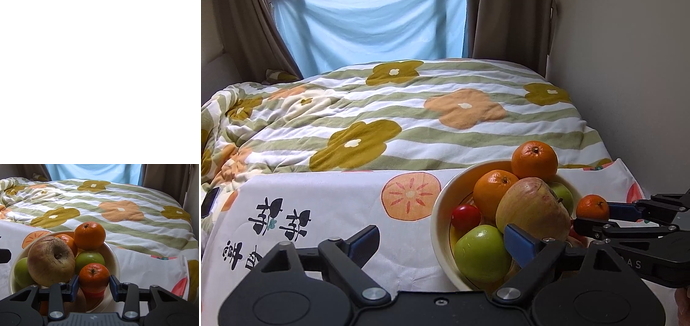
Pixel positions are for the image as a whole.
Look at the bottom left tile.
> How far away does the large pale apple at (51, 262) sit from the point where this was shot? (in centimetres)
14.7cm
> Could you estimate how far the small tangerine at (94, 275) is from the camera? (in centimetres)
12.6cm
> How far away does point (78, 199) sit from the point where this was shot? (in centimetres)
86.9cm
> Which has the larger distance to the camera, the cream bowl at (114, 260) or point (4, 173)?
point (4, 173)
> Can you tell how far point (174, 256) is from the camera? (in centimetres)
49.1cm
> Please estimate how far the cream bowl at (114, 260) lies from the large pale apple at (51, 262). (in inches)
4.3in
